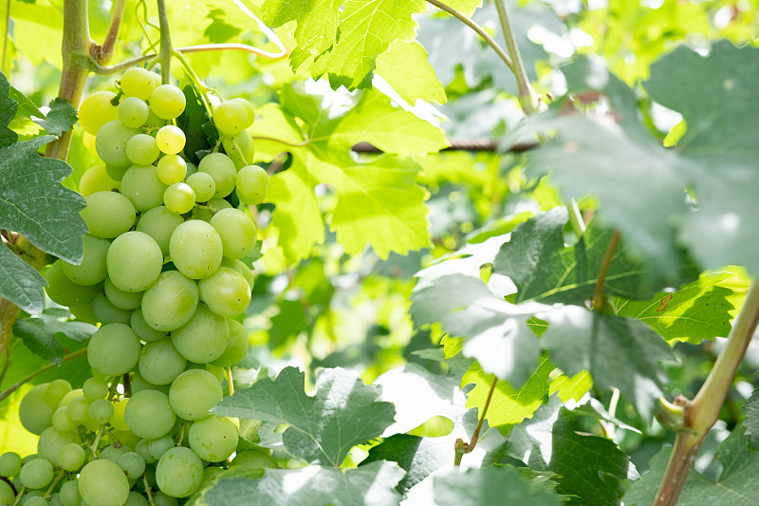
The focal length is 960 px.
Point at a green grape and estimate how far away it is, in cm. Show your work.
Position in the image: (134, 261)
Edge pixels: (126, 290), (141, 232)
Size in the image = √((141 − 126)² + (290 − 232)²) = 60 px
True size ≈ 2.2 cm
Distance from the camera = focal length × true size ÷ size in the image = 960 × 2.2 ÷ 60 = 35.2 cm
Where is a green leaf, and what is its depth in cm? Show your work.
Position in the image: (314, 415)
Edge pixels: (221, 402), (392, 422)
Size in the image = √((392 − 221)² + (422 − 402)²) = 172 px
True size ≈ 6.4 cm
Distance from the camera = focal length × true size ÷ size in the image = 960 × 6.4 ÷ 172 = 35.7 cm
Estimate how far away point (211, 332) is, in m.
0.36
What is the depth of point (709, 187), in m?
0.27
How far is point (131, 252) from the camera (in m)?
0.35
